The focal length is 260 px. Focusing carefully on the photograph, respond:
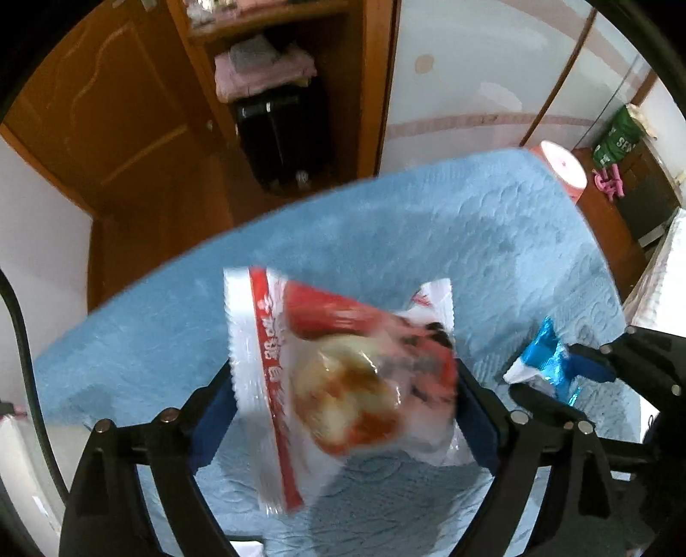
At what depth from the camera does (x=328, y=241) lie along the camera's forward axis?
0.14 meters

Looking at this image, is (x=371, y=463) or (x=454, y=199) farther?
(x=454, y=199)

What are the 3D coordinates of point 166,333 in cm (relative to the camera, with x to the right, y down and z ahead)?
(-10.4, 2.5, 13.1)

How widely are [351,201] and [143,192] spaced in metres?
1.35

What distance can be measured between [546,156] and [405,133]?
0.57m

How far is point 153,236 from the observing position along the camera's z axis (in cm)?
90.1

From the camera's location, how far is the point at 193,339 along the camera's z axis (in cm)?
13.0

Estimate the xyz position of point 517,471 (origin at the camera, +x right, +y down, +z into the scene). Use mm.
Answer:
(45, 46, 44)

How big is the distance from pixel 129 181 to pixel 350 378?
4.595 feet

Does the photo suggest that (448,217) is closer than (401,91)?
Yes

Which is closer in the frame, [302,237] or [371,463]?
[371,463]

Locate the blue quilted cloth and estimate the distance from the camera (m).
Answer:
(386,223), 0.145 m

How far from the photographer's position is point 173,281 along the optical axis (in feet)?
0.46

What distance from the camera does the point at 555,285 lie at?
13.4 cm

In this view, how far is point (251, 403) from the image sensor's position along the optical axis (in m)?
0.08

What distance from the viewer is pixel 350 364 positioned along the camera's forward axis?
8.0cm

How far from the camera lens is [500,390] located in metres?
0.12

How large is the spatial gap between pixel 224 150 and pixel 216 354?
3.958ft
